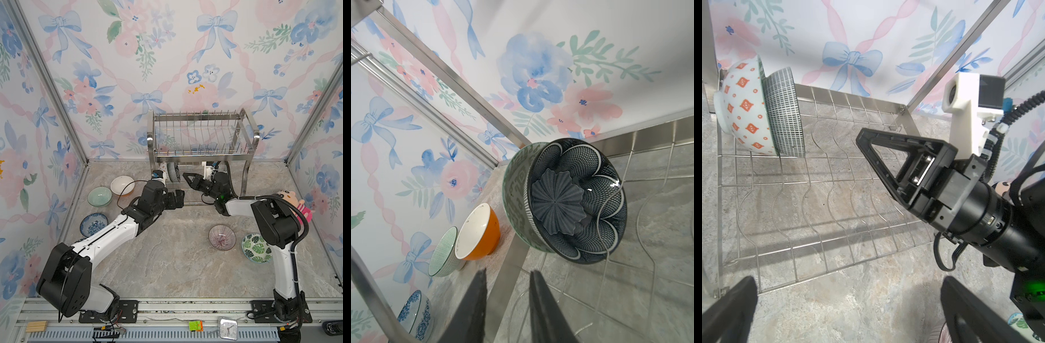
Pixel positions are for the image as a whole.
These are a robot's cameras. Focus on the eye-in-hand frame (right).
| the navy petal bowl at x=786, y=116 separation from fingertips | 0.190 metres. |
